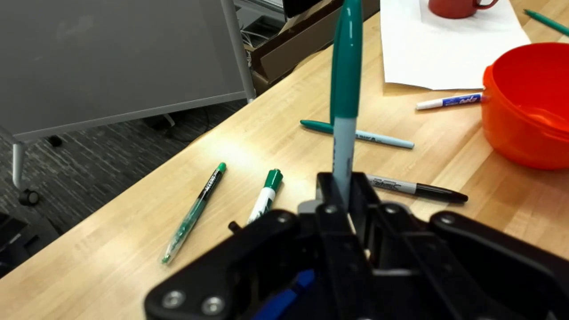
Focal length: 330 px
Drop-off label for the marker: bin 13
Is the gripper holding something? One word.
Yes
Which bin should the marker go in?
The marker should go in bin 13.
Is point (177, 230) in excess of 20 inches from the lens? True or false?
false
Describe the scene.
A black gripper holds a teal-capped marker upright above a light wooden surface. Several pens and markers lie around it, with an orange-red bowl on the right and a red mug on white paper behind. A grey board on a wheeled frame stands on the dark carpet to the left.
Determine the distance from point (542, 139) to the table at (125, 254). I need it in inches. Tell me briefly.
Best guess: 17.2 inches.
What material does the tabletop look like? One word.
Wood
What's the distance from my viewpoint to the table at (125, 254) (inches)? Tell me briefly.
About 14.1 inches from the camera.
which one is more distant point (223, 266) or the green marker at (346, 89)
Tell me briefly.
Probably the green marker at (346, 89).
